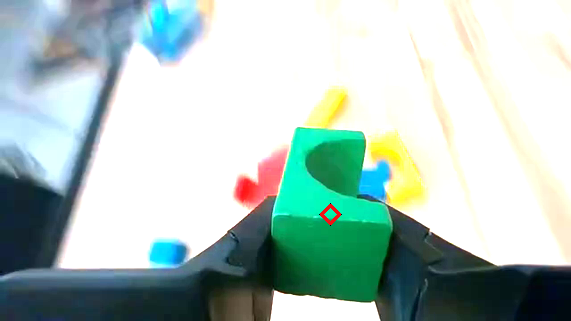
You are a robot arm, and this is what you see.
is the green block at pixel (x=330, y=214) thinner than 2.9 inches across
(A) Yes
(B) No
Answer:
(A) Yes
